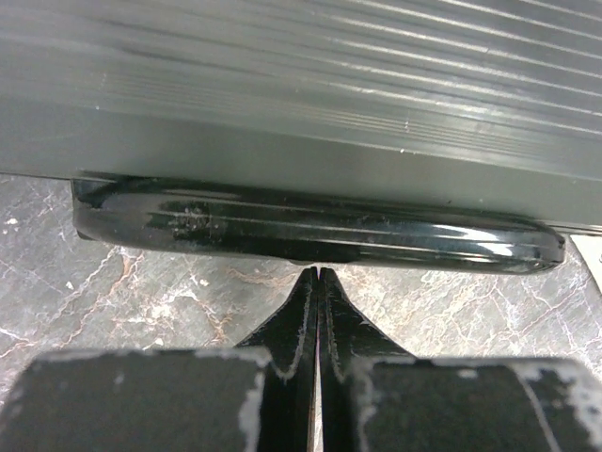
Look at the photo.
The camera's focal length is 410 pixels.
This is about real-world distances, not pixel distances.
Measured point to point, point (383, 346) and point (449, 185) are 4.3 cm apart.
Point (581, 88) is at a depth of 10.0 cm.
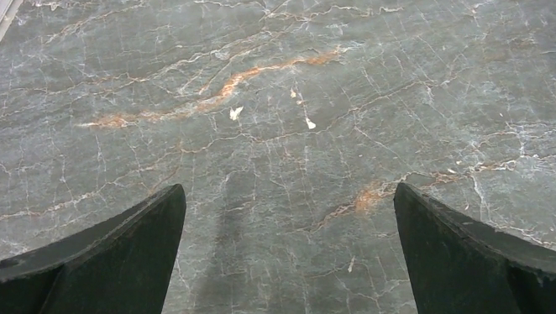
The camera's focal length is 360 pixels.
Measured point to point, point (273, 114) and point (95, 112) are 11.6 cm apart.
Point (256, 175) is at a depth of 21.1 cm.
